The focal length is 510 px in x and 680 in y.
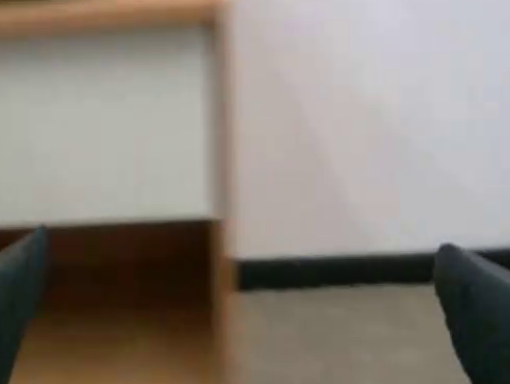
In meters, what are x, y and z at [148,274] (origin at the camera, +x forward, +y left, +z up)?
(0.824, 0.178, -0.103)

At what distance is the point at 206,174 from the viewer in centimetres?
50.9

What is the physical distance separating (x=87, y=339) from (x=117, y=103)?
0.34m

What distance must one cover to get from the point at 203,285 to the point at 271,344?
0.13 metres

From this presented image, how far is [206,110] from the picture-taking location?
484 mm

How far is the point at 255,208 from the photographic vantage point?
2.958 feet

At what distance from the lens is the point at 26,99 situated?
454mm

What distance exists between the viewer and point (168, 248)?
0.87 meters

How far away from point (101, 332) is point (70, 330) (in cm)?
4.8

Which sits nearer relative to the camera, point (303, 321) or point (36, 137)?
point (36, 137)

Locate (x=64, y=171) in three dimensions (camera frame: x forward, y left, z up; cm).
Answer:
(48.6, 18.7, 1.6)

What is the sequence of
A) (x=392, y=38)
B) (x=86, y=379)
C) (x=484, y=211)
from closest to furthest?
(x=86, y=379) → (x=392, y=38) → (x=484, y=211)

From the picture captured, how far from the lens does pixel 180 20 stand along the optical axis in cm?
44.6

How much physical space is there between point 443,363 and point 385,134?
11.38 inches

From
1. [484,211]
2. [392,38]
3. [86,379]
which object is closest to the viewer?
[86,379]

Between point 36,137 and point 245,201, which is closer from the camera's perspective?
point 36,137

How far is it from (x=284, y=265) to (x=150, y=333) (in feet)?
1.00

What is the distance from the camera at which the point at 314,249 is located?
37.22 inches

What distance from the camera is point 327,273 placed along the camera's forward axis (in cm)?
94.8

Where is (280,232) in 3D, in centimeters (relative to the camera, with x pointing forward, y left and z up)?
(92.4, -4.5, -5.6)

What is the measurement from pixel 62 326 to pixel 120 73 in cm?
38.9

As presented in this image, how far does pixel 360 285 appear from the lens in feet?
3.13

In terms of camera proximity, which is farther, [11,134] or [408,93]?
[408,93]
